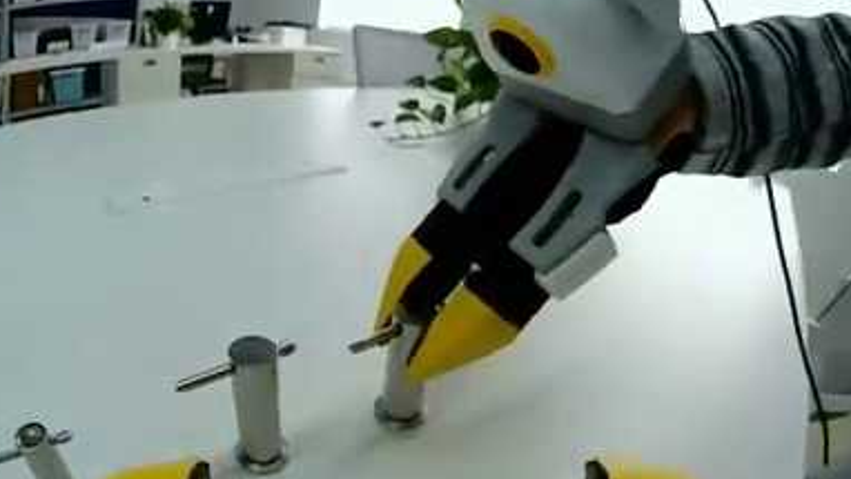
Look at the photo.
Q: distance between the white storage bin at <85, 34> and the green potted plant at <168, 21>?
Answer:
187.7 centimetres.
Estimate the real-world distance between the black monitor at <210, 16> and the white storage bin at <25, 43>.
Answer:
212.1 centimetres.
